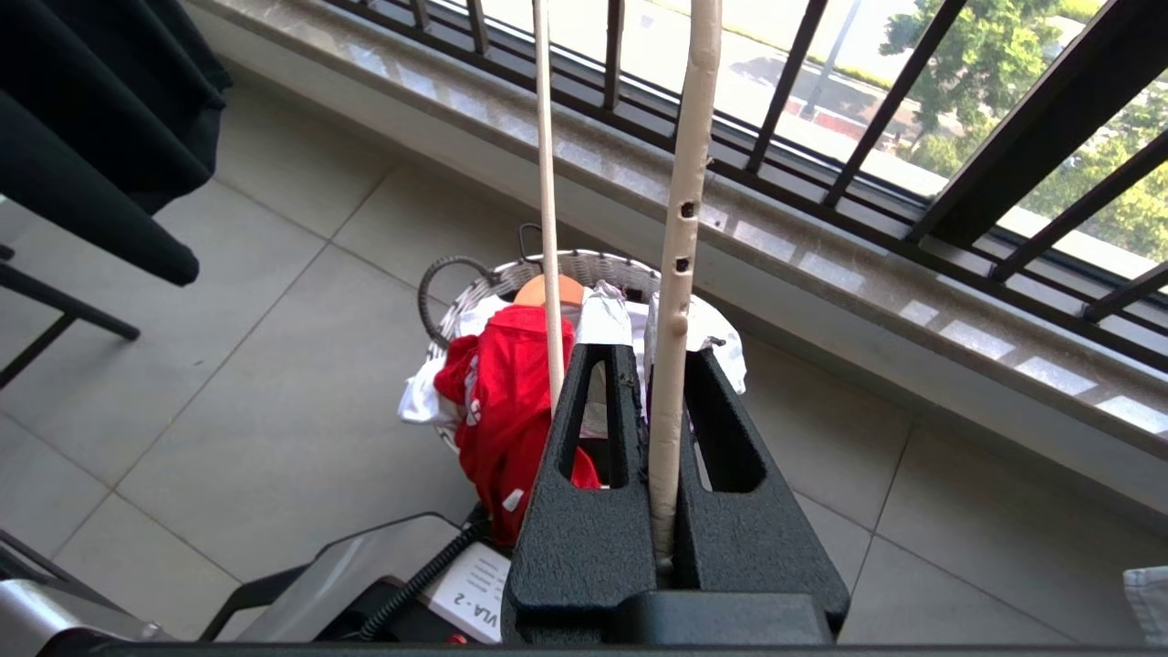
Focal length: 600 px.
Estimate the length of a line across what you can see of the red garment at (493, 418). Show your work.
Actual size: about 29.6 cm
Endpoints: (488, 321), (500, 543)
Size in pixels = sqrt((500 - 488)^2 + (543 - 321)^2) = 222 px
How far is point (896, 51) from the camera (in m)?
0.70
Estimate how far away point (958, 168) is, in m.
0.81
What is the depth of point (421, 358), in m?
1.14
